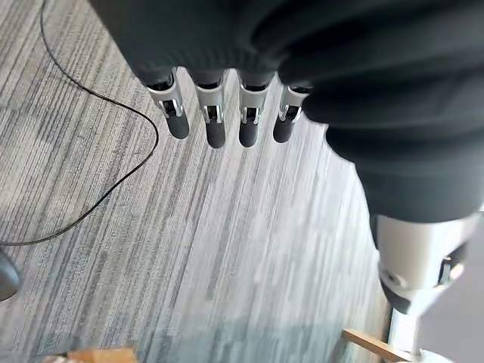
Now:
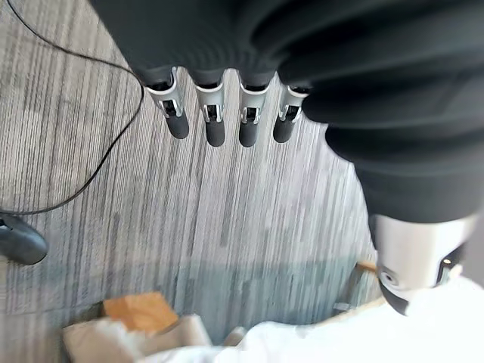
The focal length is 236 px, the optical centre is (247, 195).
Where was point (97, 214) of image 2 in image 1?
[83, 251]
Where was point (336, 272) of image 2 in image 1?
[323, 339]
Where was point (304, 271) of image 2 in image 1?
[289, 336]
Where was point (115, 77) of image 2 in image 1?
[131, 120]
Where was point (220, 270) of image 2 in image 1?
[202, 327]
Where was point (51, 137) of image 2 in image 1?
[57, 168]
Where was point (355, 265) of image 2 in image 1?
[340, 333]
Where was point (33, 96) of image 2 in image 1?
[48, 127]
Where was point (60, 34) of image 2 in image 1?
[87, 76]
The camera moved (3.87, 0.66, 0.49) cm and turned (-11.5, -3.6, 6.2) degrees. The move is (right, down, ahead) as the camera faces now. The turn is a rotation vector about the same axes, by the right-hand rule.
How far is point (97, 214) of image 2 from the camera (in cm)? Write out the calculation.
Match in image 1: (83, 251)
Lens distortion: small
Without the rotation = (83, 251) rotated by (11.5, 3.6, -6.2) degrees = (113, 217)
Disparity in x = 113 - 97 = 16 px
Pixels from centre = 113 - 247 = -134 px
Depth = (focal length * move right - pixels from centre * move ahead) / disparity = (236 * 3.87 - (-134) * 0.49) / 16 = (913.32 - (-65.66)) / 16 = 978.98 / 16 = 61.2 cm
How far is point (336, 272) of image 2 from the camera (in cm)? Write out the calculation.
Match in image 1: (323, 339)
Lens distortion: small
Without the rotation = (323, 339) rotated by (11.5, 3.6, -6.2) degrees = (344, 274)
Disparity in x = 344 - 336 = 8 px, too small to triangulate
Depth by eye ~ 126.6 cm
